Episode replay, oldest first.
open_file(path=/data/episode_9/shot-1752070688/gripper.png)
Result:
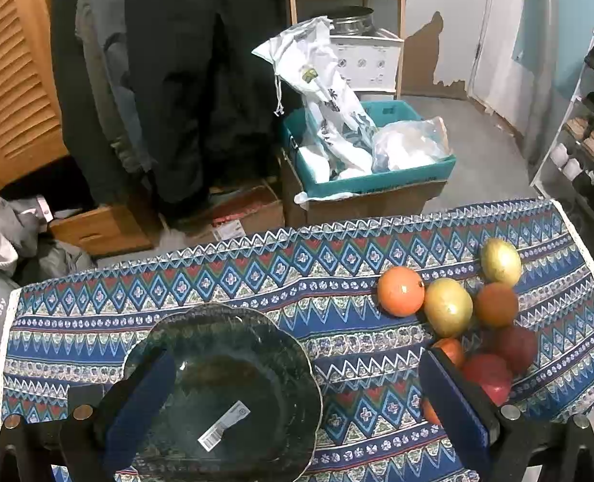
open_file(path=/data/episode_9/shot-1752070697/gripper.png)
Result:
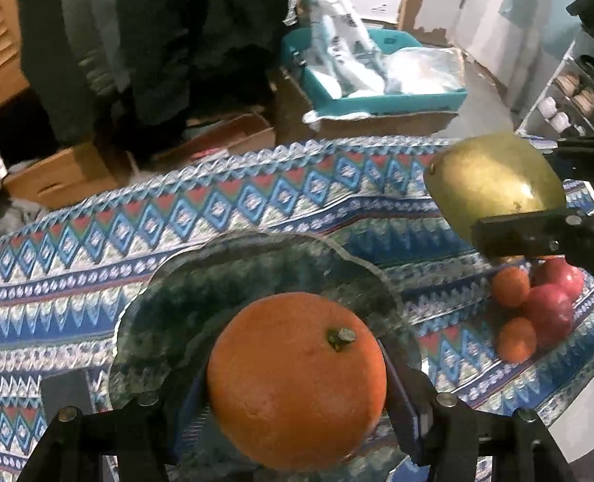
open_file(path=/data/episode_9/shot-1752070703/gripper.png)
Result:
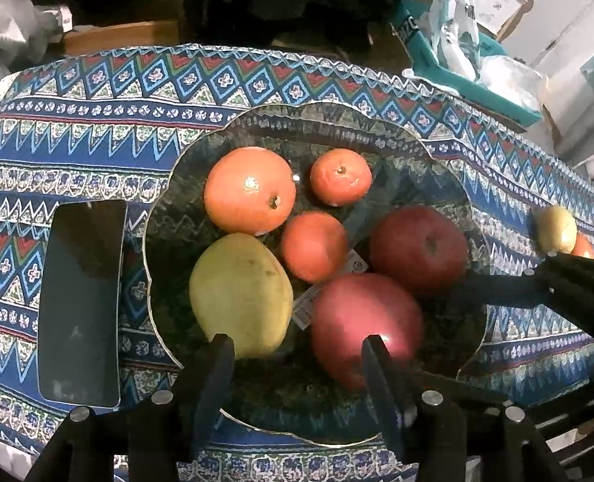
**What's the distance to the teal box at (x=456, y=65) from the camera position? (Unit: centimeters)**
around 43.8 centimeters

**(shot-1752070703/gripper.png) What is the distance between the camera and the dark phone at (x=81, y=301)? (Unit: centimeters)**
around 17.2 centimeters

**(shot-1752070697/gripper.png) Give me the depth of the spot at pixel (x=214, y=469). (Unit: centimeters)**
around 18.3 centimeters

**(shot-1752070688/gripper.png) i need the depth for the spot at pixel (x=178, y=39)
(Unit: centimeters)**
around 37.0 centimeters

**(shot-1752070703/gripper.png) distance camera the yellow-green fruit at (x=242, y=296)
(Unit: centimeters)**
around 15.0 centimeters

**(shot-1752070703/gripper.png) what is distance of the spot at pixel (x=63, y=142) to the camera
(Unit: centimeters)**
around 20.4 centimeters

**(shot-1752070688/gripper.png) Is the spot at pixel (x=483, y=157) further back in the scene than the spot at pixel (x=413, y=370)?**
yes

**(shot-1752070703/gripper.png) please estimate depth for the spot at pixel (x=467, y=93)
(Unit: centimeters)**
around 42.6 centimeters

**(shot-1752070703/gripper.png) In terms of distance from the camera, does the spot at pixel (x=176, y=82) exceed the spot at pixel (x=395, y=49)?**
no

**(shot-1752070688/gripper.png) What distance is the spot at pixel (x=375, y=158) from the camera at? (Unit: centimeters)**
around 59.4 centimeters

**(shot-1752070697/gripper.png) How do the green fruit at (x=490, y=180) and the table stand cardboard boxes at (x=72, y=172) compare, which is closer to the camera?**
the green fruit

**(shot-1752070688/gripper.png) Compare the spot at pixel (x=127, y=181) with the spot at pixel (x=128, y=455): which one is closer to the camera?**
the spot at pixel (x=128, y=455)

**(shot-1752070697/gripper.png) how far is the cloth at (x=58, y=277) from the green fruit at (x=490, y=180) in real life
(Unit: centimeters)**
around 37.9 centimeters

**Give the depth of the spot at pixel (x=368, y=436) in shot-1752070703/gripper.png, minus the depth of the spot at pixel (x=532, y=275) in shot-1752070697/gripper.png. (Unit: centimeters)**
-16.3 centimeters

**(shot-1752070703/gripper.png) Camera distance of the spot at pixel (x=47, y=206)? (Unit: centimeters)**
around 19.0 centimeters

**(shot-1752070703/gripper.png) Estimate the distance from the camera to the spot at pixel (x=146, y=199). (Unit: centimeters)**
around 22.0 centimeters

